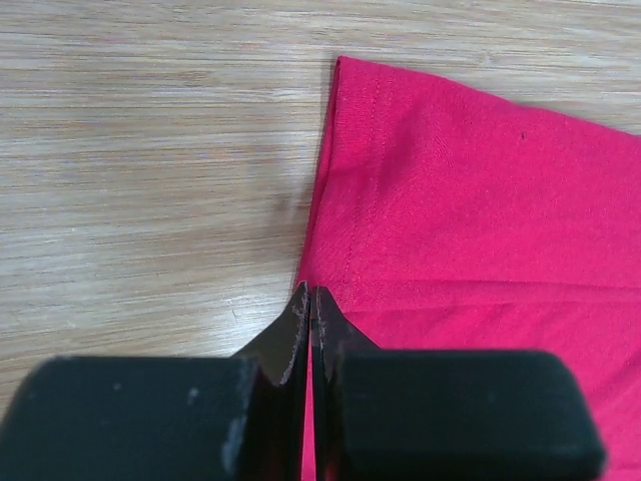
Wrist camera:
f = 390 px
<question>Camera distance of the spot at 278,276? Roughly is fine. Say it as you would aloud.</question>
<answer>Eighteen centimetres</answer>
<question>Camera distance of the spot at 225,94? Roughly is fine. Say it as you would aloud.</question>
<answer>Fifteen centimetres</answer>
<question>Camera distance of the spot at 583,385? Roughly is fine. Say it as you would aloud.</question>
<answer>Twenty-six centimetres</answer>
<question>Camera distance of the spot at 12,283? Roughly is fine. Say it as you would aloud.</question>
<answer>Fifteen centimetres</answer>
<question>Camera distance of the spot at 598,249? Roughly is fine. Say it as you would aloud.</question>
<answer>Twenty-three centimetres</answer>
<question>Camera distance of the spot at 167,348? Roughly is fine. Say it as you would aloud.</question>
<answer>Seventeen centimetres</answer>
